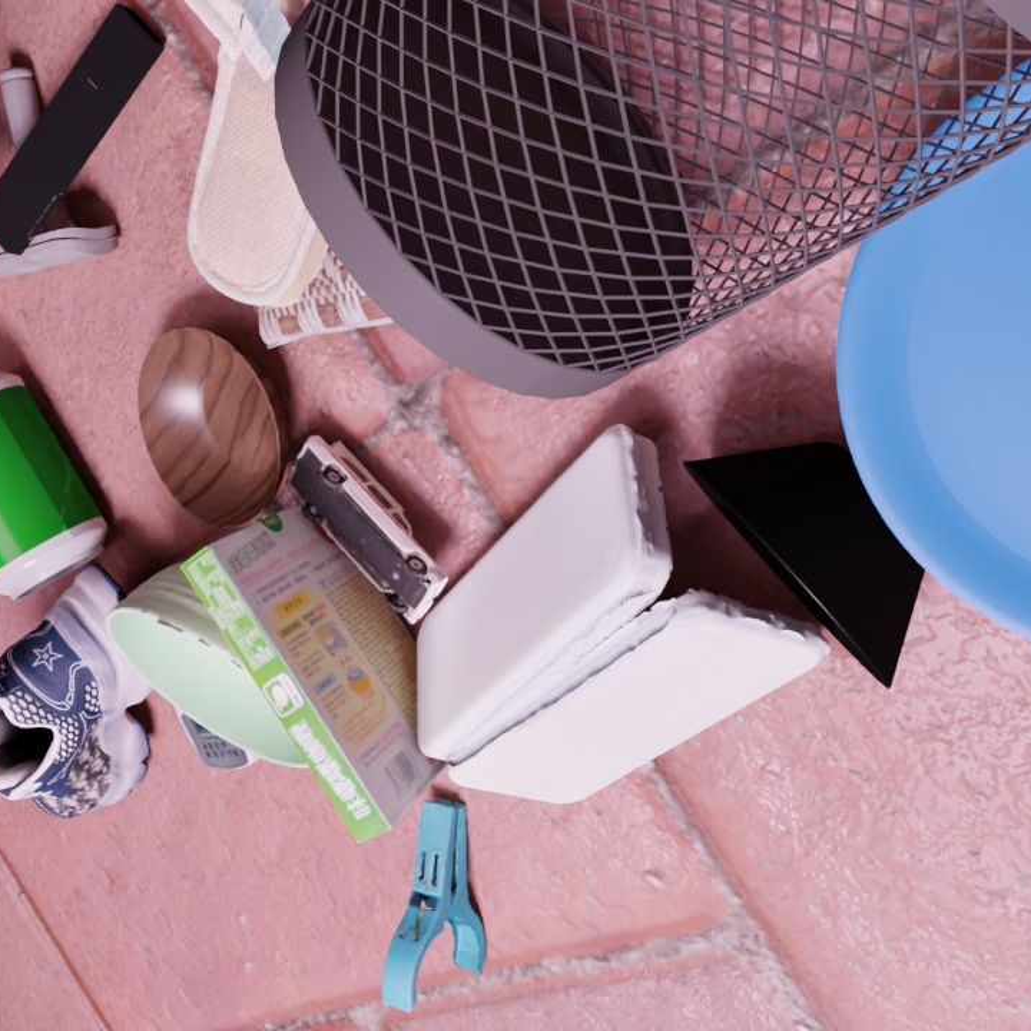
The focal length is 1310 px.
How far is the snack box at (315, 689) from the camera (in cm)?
70.9
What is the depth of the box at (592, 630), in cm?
66.0
